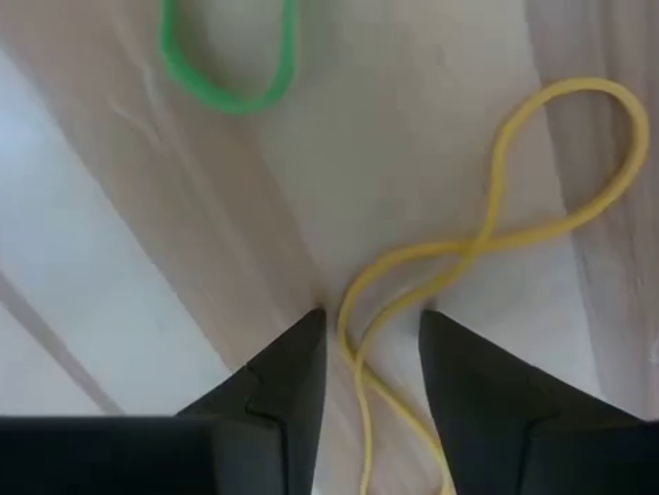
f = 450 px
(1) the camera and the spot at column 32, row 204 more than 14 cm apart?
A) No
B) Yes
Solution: A) No
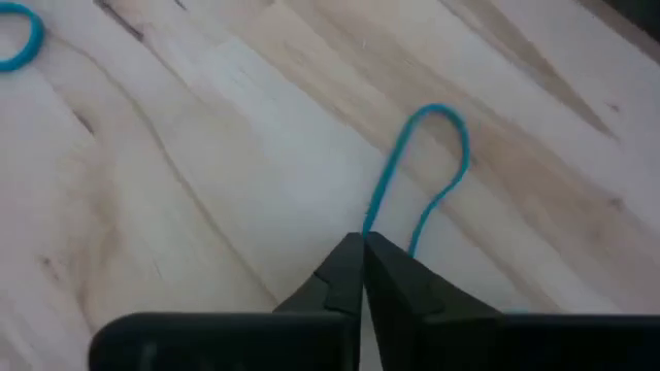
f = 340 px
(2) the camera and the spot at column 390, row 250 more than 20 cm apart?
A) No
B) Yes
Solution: A) No
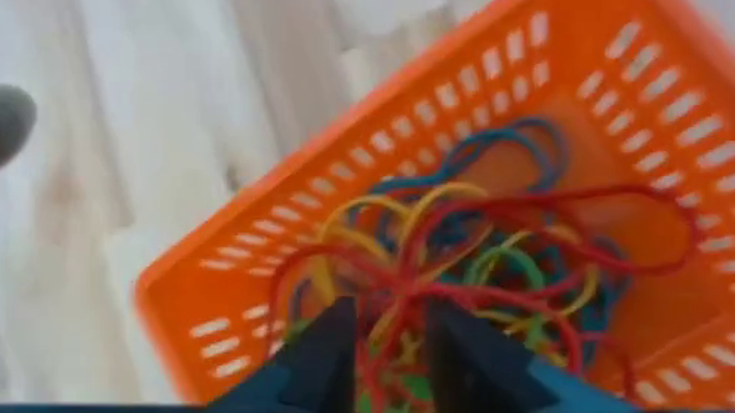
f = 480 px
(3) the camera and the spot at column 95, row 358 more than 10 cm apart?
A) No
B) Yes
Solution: B) Yes
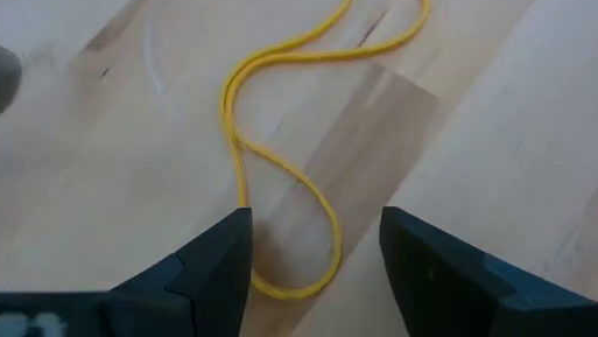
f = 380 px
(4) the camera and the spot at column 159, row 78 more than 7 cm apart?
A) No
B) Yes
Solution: B) Yes
